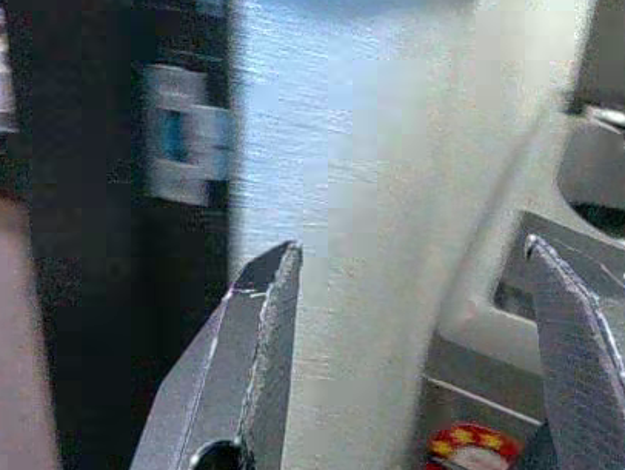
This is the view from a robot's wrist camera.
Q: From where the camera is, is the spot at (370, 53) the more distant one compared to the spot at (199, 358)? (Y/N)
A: Y
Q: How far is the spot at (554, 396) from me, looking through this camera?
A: 3.8 in
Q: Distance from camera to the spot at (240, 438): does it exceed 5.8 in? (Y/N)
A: N
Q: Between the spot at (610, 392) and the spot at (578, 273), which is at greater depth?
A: the spot at (578, 273)
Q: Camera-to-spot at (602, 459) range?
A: 3.0 in
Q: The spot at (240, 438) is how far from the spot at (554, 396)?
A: 2.1 in
